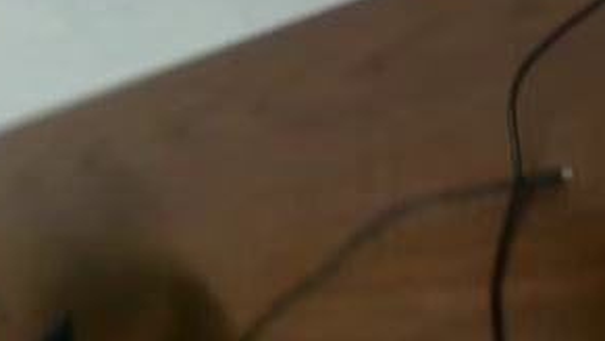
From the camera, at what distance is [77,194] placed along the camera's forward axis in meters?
0.647

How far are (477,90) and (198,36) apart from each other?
1.018 feet

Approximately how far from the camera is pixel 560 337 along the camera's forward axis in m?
0.357

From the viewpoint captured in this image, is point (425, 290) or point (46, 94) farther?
point (46, 94)

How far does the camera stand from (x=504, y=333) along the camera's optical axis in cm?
37.2

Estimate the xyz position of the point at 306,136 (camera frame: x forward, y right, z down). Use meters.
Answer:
(0.552, 0.004, -0.028)

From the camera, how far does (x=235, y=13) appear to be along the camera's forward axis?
661 millimetres

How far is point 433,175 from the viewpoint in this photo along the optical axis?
1.527 ft

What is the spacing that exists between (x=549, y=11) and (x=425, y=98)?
120 mm

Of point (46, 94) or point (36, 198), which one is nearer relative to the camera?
point (36, 198)

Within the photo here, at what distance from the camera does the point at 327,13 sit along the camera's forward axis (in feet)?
2.126

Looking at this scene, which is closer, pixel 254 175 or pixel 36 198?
pixel 254 175

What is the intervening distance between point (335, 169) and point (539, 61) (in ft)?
0.562

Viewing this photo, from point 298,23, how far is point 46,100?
1.022 feet

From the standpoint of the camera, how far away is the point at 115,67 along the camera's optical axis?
2.377 feet

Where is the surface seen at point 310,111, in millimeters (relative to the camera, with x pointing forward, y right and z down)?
(568, 8, -50)

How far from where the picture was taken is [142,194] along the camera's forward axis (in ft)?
1.970

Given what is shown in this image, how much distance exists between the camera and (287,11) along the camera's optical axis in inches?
25.77

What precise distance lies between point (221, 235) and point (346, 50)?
0.663 ft

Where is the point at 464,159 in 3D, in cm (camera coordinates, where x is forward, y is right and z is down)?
(46.2, 11.3, -0.8)

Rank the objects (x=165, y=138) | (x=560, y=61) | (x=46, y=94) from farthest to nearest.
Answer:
(x=46, y=94)
(x=165, y=138)
(x=560, y=61)

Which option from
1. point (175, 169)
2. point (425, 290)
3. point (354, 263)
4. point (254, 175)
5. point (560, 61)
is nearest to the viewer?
point (425, 290)

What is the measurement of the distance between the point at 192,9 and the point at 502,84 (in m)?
0.321
